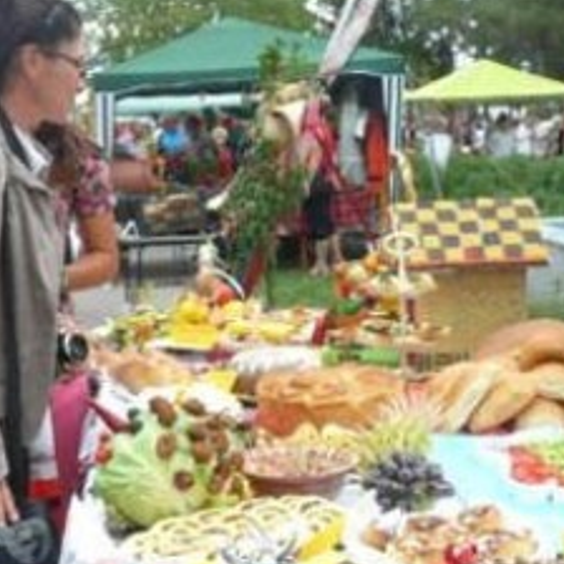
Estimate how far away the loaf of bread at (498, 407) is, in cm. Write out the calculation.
Opposite edges: (527, 376), (472, 433)
Real span ≈ 23.9 cm
Apparent span = √((527 − 472)² + (433 − 376)²) = 79 px
Focal length ≈ 1310 px
Distance = focal length × real span / apparent span = 1310 × 23.9 / 79 = 396.3 cm
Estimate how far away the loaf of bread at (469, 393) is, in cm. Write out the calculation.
Opposite edges: (495, 361), (443, 431)
Real span ≈ 26.7 cm
Apparent span = √((495 − 443)² + (431 − 361)²) = 87 px
Distance = focal length × real span / apparent span = 1310 × 26.7 / 87 = 402.0 cm
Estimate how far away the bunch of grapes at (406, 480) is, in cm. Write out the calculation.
Opposite edges: (360, 481), (449, 482)
Real span ≈ 21.2 cm
Apparent span = √((449 − 360)² + (482 − 481)²) = 89 px
Distance = focal length × real span / apparent span = 1310 × 21.2 / 89 = 312.0 cm
